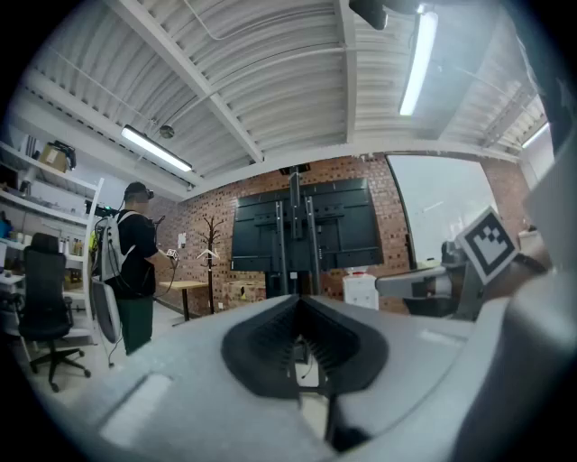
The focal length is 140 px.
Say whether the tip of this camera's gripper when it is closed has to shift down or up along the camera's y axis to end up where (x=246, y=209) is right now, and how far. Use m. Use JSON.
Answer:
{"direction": "up", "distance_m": 0.239}

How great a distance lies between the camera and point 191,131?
1364 mm

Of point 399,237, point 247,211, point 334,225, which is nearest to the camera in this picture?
point 334,225

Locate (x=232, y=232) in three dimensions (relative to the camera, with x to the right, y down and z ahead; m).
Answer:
(-0.868, 0.001, 1.870)

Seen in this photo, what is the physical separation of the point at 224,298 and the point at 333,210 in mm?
1367

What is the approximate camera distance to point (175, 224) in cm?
234.2

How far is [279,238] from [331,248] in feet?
1.07

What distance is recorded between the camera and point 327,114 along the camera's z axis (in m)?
1.39

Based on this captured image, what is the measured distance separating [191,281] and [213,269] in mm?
597

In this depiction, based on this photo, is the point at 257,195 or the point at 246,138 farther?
the point at 246,138

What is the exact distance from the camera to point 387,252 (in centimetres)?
127.8

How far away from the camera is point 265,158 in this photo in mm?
2058

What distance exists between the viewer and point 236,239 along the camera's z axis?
3.395 ft

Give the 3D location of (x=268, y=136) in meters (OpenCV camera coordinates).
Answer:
(-0.347, -1.379, 1.712)

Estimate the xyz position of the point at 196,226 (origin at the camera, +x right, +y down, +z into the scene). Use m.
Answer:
(-1.712, -0.112, 2.131)

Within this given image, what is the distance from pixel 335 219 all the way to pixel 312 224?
0.19 metres

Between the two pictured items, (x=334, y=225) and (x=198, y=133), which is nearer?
(x=334, y=225)

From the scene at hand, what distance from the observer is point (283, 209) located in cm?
90.8

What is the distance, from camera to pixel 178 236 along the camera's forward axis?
2.24 metres

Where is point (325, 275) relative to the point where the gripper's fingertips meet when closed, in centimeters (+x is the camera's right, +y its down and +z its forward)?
(35.5, 41.6, 130.3)

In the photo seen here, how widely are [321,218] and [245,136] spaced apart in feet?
5.25

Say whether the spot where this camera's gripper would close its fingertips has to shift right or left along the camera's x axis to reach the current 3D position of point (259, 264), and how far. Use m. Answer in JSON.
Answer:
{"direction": "left", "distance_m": 0.239}

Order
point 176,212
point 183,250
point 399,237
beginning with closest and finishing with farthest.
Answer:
1. point 399,237
2. point 183,250
3. point 176,212

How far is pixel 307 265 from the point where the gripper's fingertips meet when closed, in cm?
73.5

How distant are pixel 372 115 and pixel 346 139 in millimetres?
493

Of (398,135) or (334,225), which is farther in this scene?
(398,135)

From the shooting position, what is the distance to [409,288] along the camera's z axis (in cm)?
12.7
